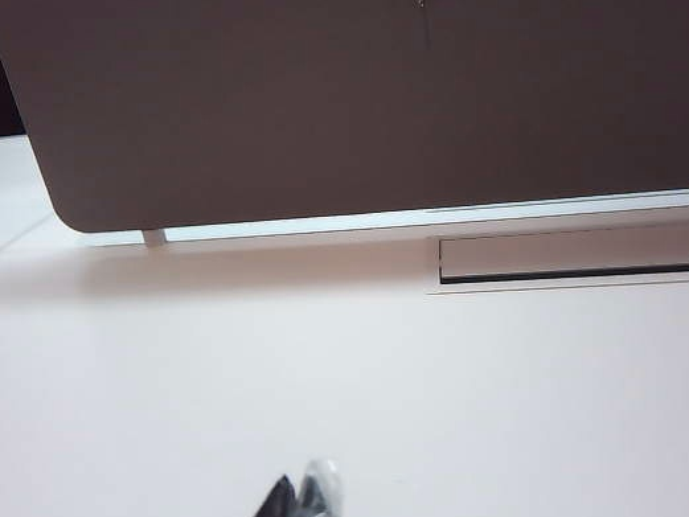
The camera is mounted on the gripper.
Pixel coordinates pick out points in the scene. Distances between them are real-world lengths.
Question: What's the length of the vector from the point at (199, 339) to the point at (290, 189)?
Answer: Straight-line distance, the point at (199, 339) to the point at (290, 189): 20.0 cm.

Question: What is the depth value of the point at (134, 25)?
Answer: The photo places the point at (134, 25) at a depth of 56.4 cm.

Question: closest to cam between the point at (105, 31) and the point at (199, 339)?
Answer: Between the point at (199, 339) and the point at (105, 31), the nearer to the camera turns out to be the point at (199, 339).

Question: In this picture, how far from the camera is the point at (282, 165)?
Answer: Looking through the camera, the point at (282, 165) is about 60.7 cm away.

Question: Could you figure out which of the point at (290, 189) and the point at (5, 430) is farther away?
Answer: Between the point at (290, 189) and the point at (5, 430), the object deeper in the scene is the point at (290, 189).

